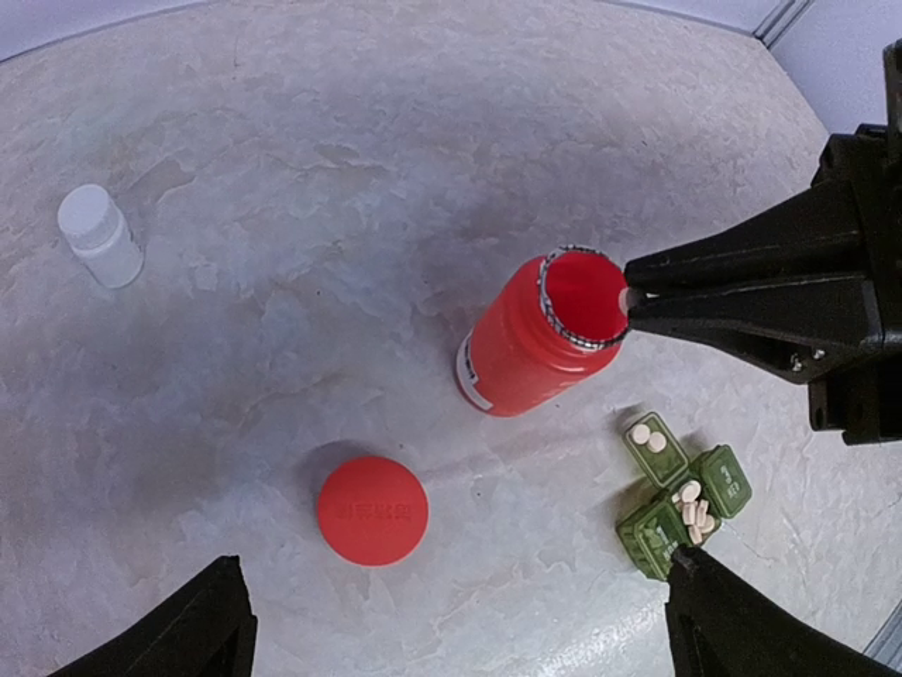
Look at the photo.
Suppose each object is pasted where the other one was. Is the red plastic bottle at (553,330) now to the right or left of the small white bottle at (95,229)? Answer: left
If the small white bottle at (95,229) is dragged toward the red plastic bottle at (553,330), which side of the small white bottle at (95,229) trails, right or left? Answer: left
